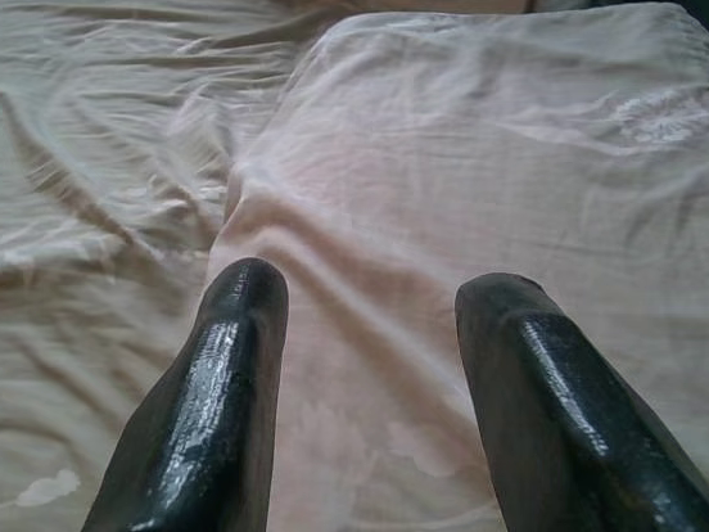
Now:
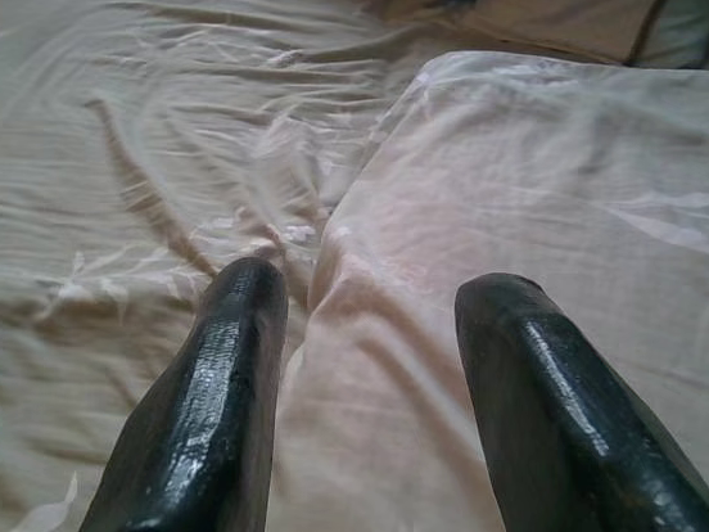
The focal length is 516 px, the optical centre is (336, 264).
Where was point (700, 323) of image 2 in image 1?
[584, 202]
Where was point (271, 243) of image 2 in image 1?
[184, 203]
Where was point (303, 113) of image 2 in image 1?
[215, 92]
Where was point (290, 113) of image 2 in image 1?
[201, 92]
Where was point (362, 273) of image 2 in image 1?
[263, 195]
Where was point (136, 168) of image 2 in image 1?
[41, 150]
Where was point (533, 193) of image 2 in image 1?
[427, 116]
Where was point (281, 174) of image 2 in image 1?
[195, 145]
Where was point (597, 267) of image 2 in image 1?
[489, 169]
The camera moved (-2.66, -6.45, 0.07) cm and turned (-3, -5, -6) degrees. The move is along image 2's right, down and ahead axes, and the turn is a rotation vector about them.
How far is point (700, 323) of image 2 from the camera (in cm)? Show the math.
Match in image 1: (584, 202)
Lens distortion: small
Without the rotation = (584, 202) rotated by (3, 5, 6) degrees = (651, 201)
Disparity in y = 201 - 323 = -122 px
Pixels from centre = 201 - 264 = -63 px
Depth = (focal length * move down - pixels from centre * move ahead) / disparity = (516 * (-6.45) - (-63) * 0.07) / (-122) = (-3328.2 - (-4.41)) / (-122) = -3323.79 / (-122) = 27.2 cm
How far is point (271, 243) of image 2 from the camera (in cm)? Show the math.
Match in image 1: (184, 203)
Lens distortion: small
Without the rotation = (184, 203) rotated by (3, 5, 6) degrees = (239, 164)
Disparity in y = 164 - 243 = -79 px
Pixels from centre = 164 - 264 = -100 px
Depth = (focal length * move down - pixels from centre * move ahead) / disparity = (516 * (-6.45) - (-100) * 0.07) / (-79) = (-3328.2 - (-7)) / (-79) = -3321.2 / (-79) = 42.0 cm
